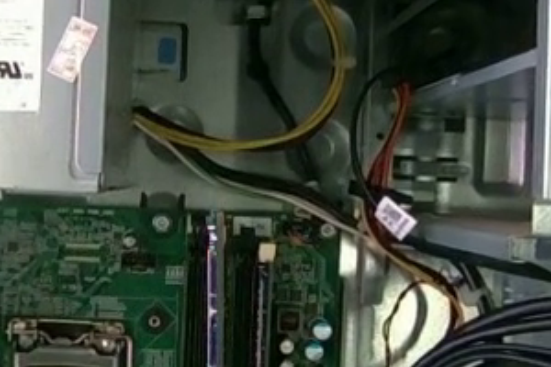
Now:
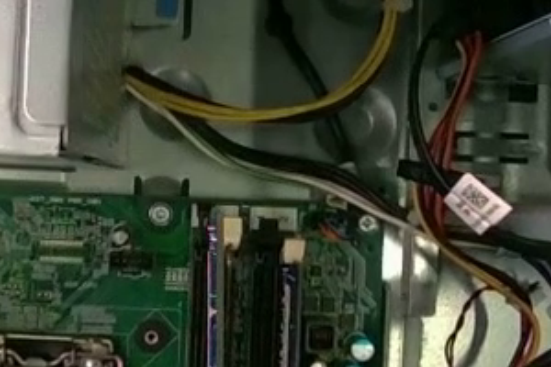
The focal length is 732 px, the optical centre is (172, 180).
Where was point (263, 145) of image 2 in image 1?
[244, 167]
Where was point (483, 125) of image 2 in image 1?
[423, 151]
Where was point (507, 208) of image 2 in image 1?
[413, 222]
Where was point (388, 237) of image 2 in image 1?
[345, 241]
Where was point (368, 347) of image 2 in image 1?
[327, 329]
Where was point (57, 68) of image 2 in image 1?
[97, 136]
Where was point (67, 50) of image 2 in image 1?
[102, 124]
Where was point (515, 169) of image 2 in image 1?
[446, 186]
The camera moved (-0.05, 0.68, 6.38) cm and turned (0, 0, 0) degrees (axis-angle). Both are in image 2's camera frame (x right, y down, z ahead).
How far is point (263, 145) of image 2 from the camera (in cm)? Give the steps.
Same point in image 1: (244, 167)
Lens distortion: small
Corrected for the turn = (244, 167) rotated by (0, 0, 0) degrees = (244, 167)
Parallax in y = 167 − 145 = 22 px
Pixels from centre = 167 − 180 = -13 px
Depth = (focal length × move down − pixels from centre × move ahead) ÷ parallax = (732 × 0.68 − (-13) × 6.38) ÷ 22 = (497.76 − (-82.94)) ÷ 22 = 580.7 ÷ 22 = 26.4 cm
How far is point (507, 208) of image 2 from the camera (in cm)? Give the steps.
Same point in image 1: (413, 222)
Lens distortion: small
Corrected for the turn = (413, 222) rotated by (0, 0, 0) degrees = (413, 222)
Parallax in x = 413 − 507 = -94 px
Pixels from centre = 413 − 172 = 241 px
Depth = (focal length × move right − pixels from centre × move ahead) ÷ parallax = (732 × (-0.05) − 241 × 6.38) ÷ (-94) = (-36.6 − 1537.58) ÷ (-94) = -1574.18 ÷ (-94) = 16.7 cm
